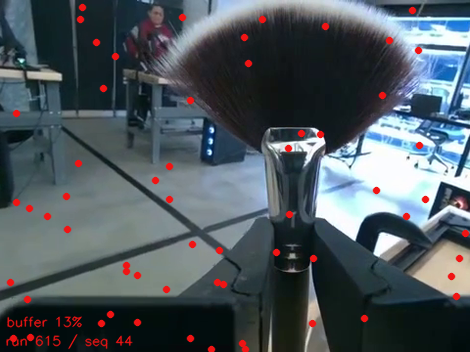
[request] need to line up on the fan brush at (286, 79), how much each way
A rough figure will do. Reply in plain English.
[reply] Correction is 3 millimetres to the left and 51 millimetres up.
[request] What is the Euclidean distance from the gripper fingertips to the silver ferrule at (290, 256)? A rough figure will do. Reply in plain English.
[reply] It measures 16 millimetres.
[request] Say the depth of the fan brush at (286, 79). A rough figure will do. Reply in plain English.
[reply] Roughly 96 millimetres from the viewpoint.
